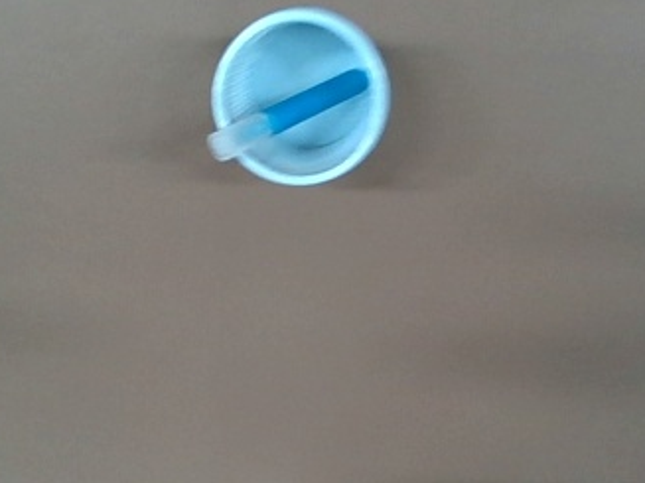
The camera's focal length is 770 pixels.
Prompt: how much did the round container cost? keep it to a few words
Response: can't tell from the photo

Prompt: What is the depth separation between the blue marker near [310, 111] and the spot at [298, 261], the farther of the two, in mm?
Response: About 87 mm.

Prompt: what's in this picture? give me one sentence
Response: a blue marker-like object with a clear, whitish end rests across a round pale blue cup or bowl on a plain brownish-grey surface, seen from above.

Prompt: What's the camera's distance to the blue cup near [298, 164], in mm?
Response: About 445 mm.

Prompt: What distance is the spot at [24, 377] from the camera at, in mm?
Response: About 567 mm.

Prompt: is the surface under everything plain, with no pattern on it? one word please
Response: yes

